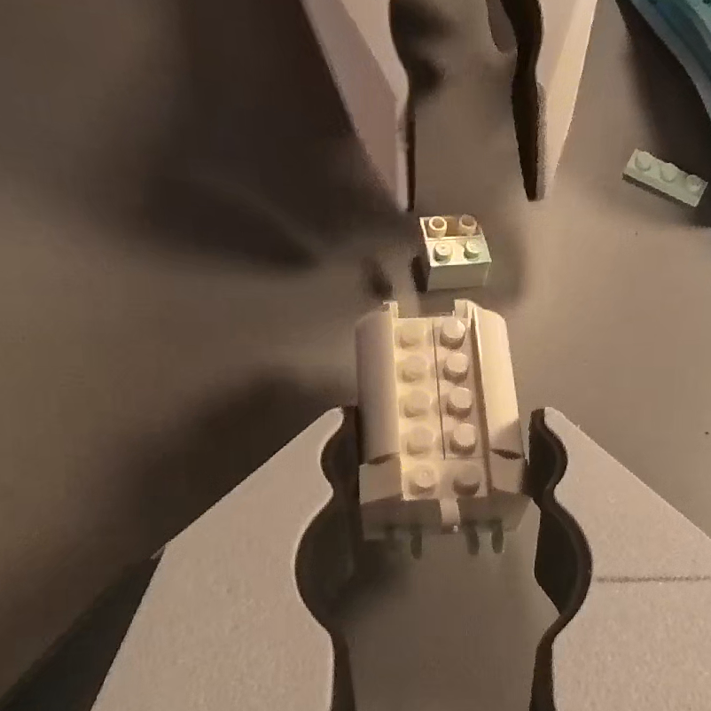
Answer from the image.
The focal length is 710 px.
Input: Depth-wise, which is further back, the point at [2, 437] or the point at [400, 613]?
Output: The point at [2, 437].
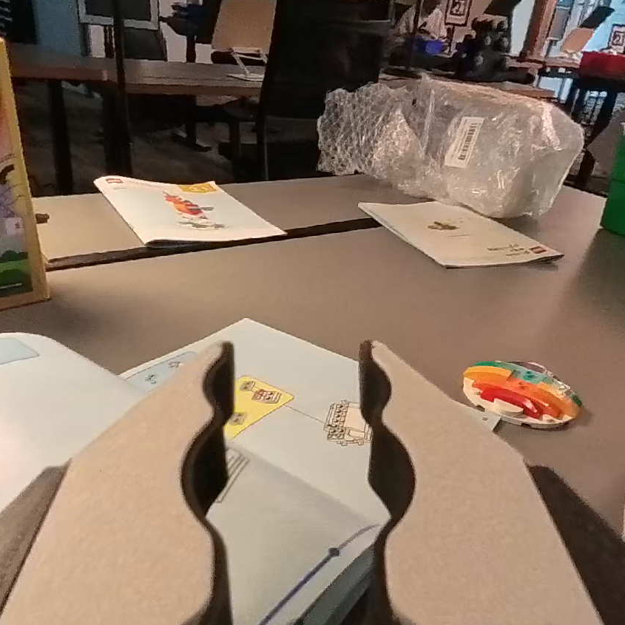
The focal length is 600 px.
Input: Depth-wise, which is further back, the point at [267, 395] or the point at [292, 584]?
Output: The point at [267, 395].
